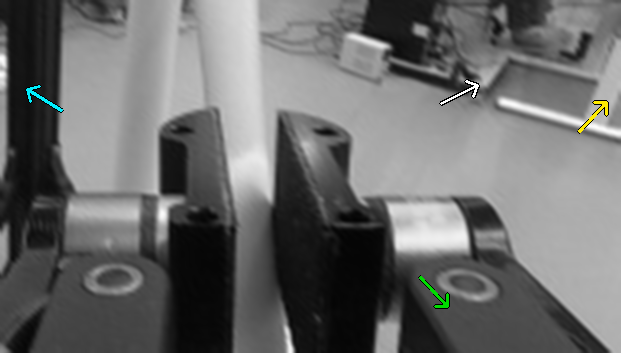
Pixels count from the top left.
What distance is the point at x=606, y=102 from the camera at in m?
3.14 metres.

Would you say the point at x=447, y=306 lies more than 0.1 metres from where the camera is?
No.

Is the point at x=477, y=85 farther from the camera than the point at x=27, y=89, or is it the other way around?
The point at x=477, y=85.

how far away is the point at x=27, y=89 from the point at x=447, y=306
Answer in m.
1.33 metres.

